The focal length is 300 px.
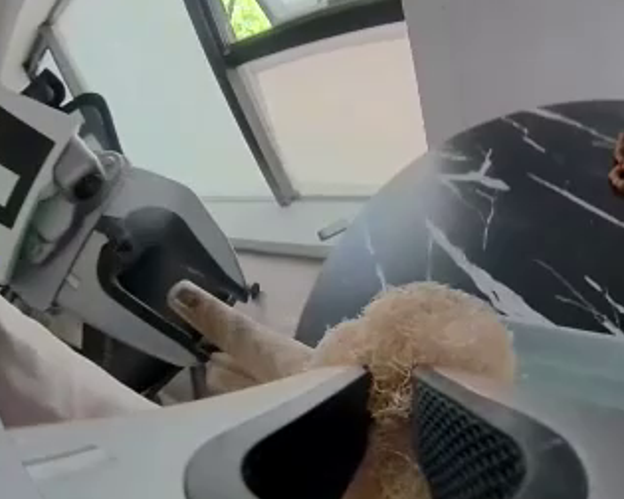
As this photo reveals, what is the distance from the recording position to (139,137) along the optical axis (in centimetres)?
210.6

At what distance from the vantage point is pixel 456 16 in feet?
1.617

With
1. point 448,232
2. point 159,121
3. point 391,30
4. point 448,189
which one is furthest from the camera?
point 159,121

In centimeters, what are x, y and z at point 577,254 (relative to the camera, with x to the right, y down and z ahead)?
(22.0, 0.9, 19.0)

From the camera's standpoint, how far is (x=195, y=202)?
0.205 m

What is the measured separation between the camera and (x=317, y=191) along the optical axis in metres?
1.573

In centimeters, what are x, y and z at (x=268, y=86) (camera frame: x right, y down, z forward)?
(-22.4, -73.4, 127.9)

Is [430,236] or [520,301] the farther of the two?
[430,236]

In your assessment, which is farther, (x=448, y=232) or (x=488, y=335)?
(x=448, y=232)

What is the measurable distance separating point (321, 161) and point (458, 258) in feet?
4.142

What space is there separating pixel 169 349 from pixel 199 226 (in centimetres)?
7.8

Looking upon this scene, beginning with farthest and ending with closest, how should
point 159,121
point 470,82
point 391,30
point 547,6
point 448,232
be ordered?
point 159,121, point 391,30, point 470,82, point 547,6, point 448,232

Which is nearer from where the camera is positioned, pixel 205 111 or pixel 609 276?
pixel 609 276

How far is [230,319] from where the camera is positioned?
0.633 ft

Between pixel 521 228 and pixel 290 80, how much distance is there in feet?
4.050

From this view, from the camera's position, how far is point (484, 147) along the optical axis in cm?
34.8

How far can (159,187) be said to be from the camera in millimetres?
197

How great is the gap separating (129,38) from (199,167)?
917 millimetres

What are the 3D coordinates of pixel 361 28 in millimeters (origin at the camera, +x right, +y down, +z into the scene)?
(137, -759, 871)

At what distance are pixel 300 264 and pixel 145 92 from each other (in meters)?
1.496

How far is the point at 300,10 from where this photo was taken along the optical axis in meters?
1.092

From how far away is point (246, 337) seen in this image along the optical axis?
0.191 meters
